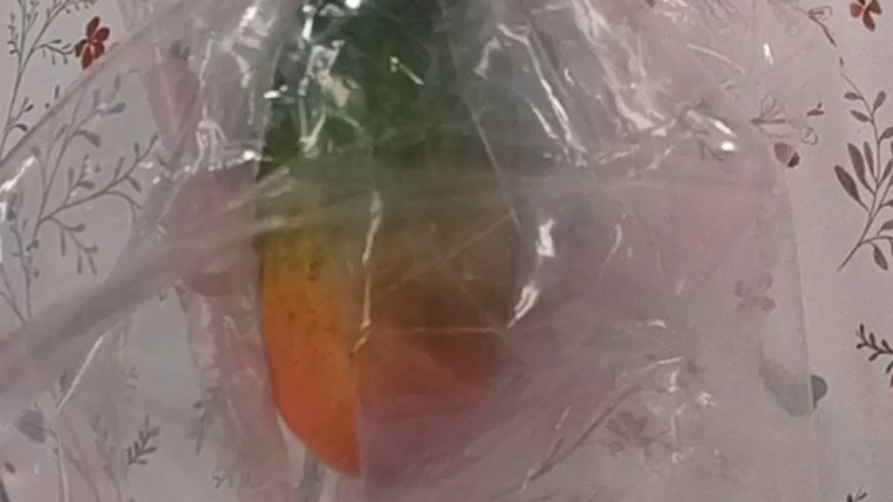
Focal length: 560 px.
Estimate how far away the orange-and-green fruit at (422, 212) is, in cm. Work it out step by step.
Physical span ~ 6.3 cm
Edges: (274, 212), (514, 212)
Span in the image = 514 - 274 = 240 px
Depth = focal length * physical span / span in the image = 560 * 6.3 / 240 = 14.7 cm
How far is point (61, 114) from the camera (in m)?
0.183
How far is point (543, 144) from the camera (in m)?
0.141
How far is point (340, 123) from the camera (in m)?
0.146
